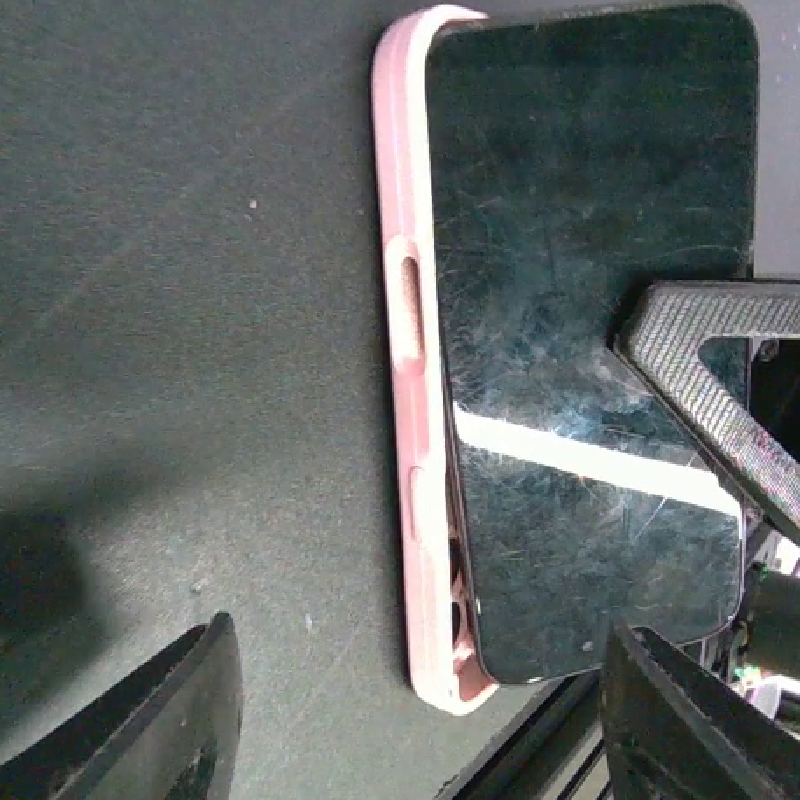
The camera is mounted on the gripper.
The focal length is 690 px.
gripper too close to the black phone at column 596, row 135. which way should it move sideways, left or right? left
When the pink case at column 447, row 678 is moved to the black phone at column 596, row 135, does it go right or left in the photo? right
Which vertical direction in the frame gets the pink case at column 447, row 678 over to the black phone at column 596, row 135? up
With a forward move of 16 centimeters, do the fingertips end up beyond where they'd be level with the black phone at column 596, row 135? yes
